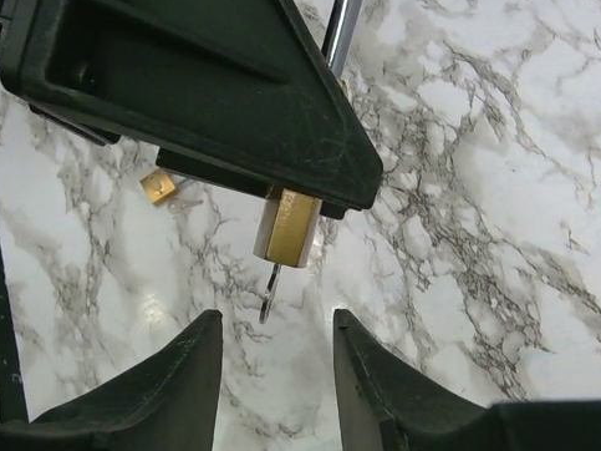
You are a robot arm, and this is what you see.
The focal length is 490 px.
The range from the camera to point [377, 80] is 49.8 centimetres.
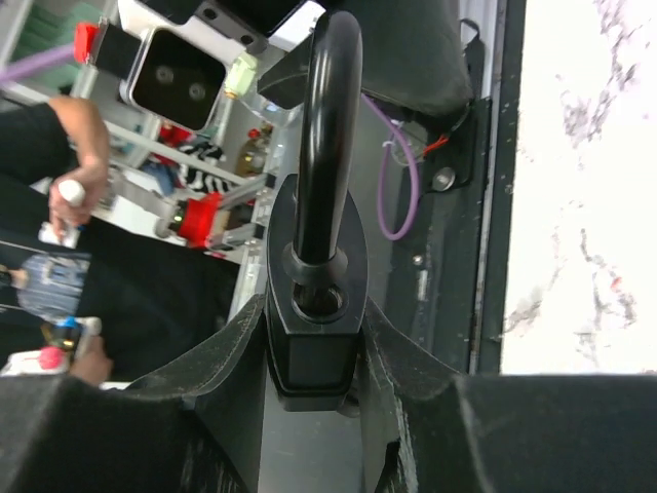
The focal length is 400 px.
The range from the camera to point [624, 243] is 31.8 centimetres.
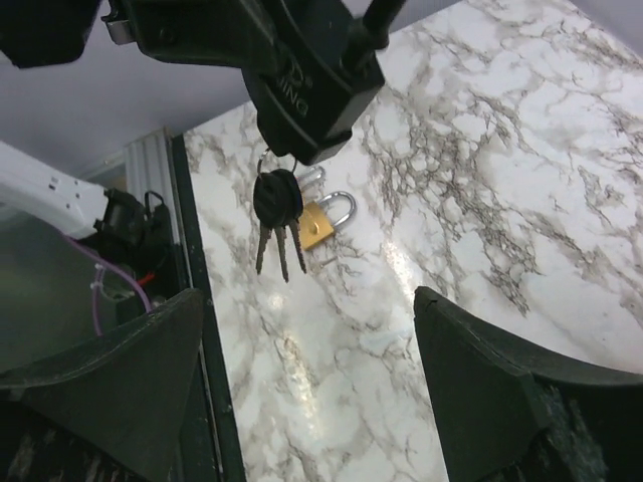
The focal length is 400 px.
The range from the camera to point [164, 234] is 65.0 centimetres.
